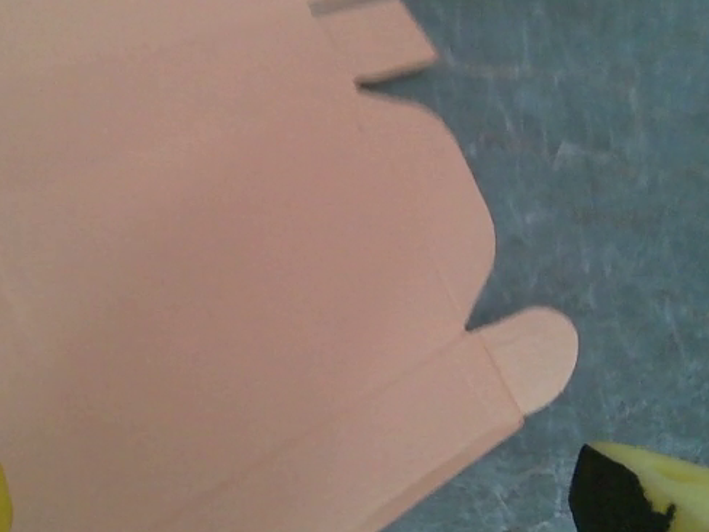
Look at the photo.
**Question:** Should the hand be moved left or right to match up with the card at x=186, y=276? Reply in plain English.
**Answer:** Aligning the TCP with the card at x=186, y=276 requires a shift to the left.

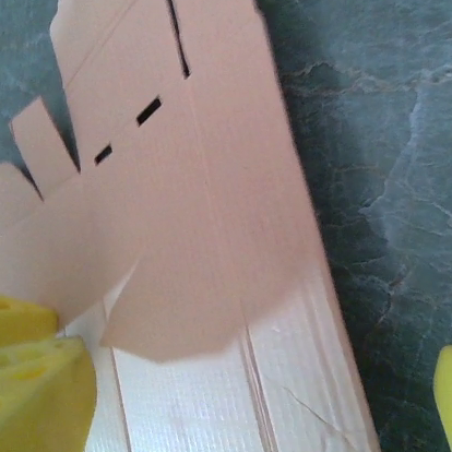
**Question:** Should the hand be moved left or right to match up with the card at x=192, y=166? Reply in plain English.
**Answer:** Aligning the TCP with the card at x=192, y=166 requires a shift to the left.

